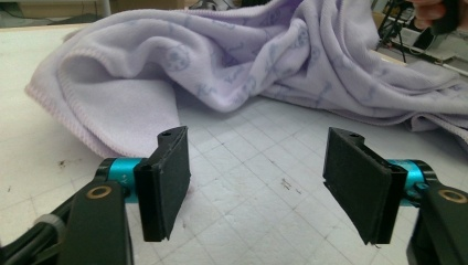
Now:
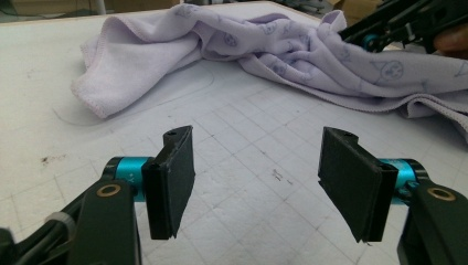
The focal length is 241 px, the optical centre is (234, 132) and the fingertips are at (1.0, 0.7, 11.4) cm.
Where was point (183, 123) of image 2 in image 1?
[194, 130]
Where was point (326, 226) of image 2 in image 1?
[334, 235]
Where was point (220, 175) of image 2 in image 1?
[230, 182]
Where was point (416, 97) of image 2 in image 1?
[420, 113]
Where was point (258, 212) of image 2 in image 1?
[269, 220]
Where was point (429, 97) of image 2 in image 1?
[433, 113]
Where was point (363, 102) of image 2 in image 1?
[369, 115]
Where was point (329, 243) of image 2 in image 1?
[337, 252]
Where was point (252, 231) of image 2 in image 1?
[263, 238]
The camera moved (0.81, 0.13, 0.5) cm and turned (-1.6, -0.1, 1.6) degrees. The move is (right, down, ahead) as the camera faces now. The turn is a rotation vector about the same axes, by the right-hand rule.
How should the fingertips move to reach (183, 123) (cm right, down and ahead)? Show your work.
In image 1: (194, 130)
Lens distortion: small
Corrected for the turn = (194, 130) rotated by (1.6, 0.1, -1.6) degrees = (194, 124)
Shift in x = 194 - 183 = 11 px
Pixels from centre = 194 - 234 = -40 px
Depth = (focal length × move right - pixels from centre × move ahead) / shift = (241 × 0.81 - (-40) × 0.5) / 11 = (195.21 - (-20)) / 11 = 215.21 / 11 = 19.6 cm
Right of the camera = (x - centre x) × depth / focal length = (183 - 234) × 19.6 / 241 = -4.1 cm
Down from the camera = (y - centre y) × depth / focal length = (123 - 132) × 19.6 / 241 = -0.7 cm
Offset = (right, down, depth) - fingertips = (-4.1, -0.7, 19.6) - (1.0, 0.7, 11.4) = (-5.1, -1.4, 8.2) cm
Between the fingers? no
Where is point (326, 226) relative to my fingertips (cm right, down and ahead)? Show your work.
In image 1: (334, 235)
Lens distortion: small
Corrected for the turn = (334, 235) rotated by (1.6, 0.1, -1.6) degrees = (336, 224)
Shift in x = 336 - 326 = 10 px
Pixels from centre = 336 - 234 = 102 px
Depth = (focal length × move right - pixels from centre × move ahead) / shift = (241 × 0.81 - 102 × 0.5) / 10 = (195.21 - 51) / 10 = 144.21 / 10 = 14.4 cm
Right of the camera = (x - centre x) × depth / focal length = (326 - 234) × 14.4 / 241 = 5.5 cm
Down from the camera = (y - centre y) × depth / focal length = (226 - 132) × 14.4 / 241 = 5.6 cm
Offset = (right, down, depth) - fingertips = (5.5, 5.6, 14.4) - (1.0, 0.7, 11.4) = (4.5, 4.9, 3.0) cm
Between the fingers? no
